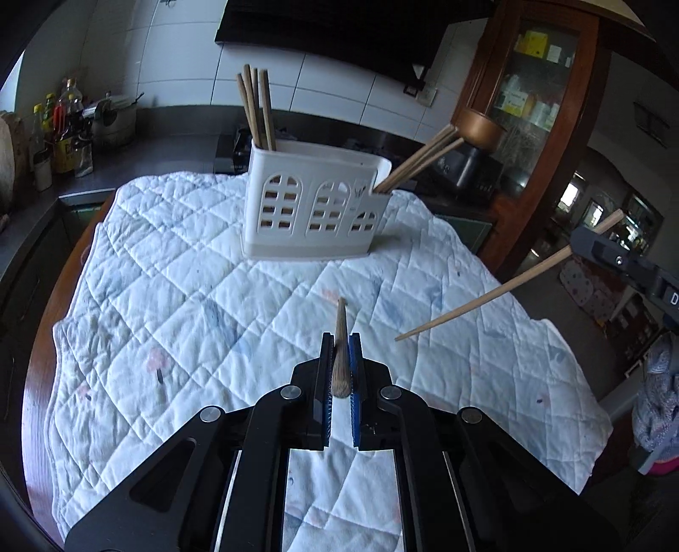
Which is closest to the camera between the spot at 129,383 and the spot at 455,378? Answer: The spot at 129,383
Is the spot at 312,184 at a shallower depth than the spot at 414,116? Answer: Yes
How do the spot at 144,153 and the spot at 473,201 compare, which is closer to the camera? Answer: The spot at 144,153
